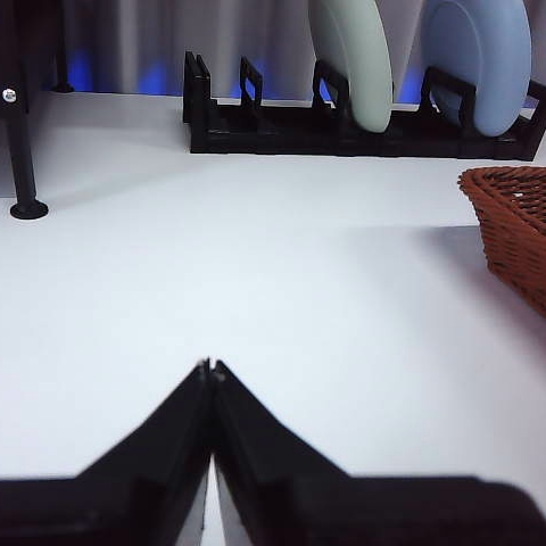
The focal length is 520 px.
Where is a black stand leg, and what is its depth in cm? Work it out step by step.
Location: (29, 209)
Endpoints: (7, 118), (31, 219)
Size in pixels = sqrt((31 - 7)**2 + (219 - 118)**2) = 104 px
Actual size ~ 7.6 cm
Depth = focal length * actual size / size in pixels = 520 * 7.6 / 104 = 38.0 cm
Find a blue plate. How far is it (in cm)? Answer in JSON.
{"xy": [477, 40], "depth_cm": 51.2}
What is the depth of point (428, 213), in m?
0.461
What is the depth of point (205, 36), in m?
0.698
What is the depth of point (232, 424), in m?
0.094
